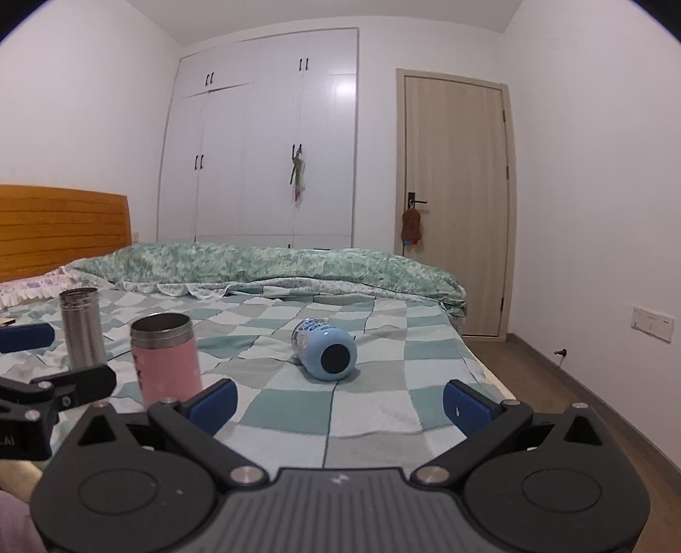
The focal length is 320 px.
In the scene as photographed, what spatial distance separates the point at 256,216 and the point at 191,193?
656 mm

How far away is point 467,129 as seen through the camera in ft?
6.452

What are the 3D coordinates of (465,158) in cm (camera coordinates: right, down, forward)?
(91.0, -109.9, 201.6)

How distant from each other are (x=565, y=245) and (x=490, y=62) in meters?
1.714

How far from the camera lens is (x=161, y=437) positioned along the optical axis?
0.075 m

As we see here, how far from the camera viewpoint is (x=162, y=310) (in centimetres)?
82.9

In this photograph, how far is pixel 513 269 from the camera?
2.127 m

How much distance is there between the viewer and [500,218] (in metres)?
2.068

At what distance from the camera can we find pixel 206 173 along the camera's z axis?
2.249m

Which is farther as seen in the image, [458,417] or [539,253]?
[539,253]

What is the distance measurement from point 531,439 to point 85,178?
2465 millimetres

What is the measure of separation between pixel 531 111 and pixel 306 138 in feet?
5.545

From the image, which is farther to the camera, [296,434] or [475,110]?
[475,110]

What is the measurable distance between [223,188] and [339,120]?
1.039 metres

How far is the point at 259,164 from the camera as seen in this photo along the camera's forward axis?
219.1 centimetres

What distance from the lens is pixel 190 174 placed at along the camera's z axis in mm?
2265

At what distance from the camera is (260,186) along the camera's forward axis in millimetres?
2223

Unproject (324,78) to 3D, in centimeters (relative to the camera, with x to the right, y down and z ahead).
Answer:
(-14.0, -179.2, 200.1)

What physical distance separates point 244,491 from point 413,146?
94.28 inches

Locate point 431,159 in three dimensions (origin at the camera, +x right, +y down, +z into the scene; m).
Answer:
(0.647, -1.077, 2.051)

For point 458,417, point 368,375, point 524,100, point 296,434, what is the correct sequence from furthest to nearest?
point 524,100
point 368,375
point 296,434
point 458,417

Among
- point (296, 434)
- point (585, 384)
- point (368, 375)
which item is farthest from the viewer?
point (585, 384)

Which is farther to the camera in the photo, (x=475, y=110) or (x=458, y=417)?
(x=475, y=110)
